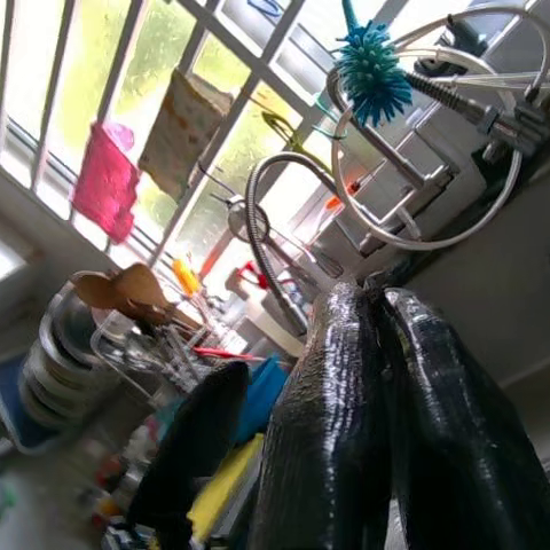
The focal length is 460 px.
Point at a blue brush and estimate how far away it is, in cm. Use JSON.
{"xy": [376, 85], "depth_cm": 40.9}
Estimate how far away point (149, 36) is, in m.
0.763
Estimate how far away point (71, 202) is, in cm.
91.4
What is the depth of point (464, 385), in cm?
6.3
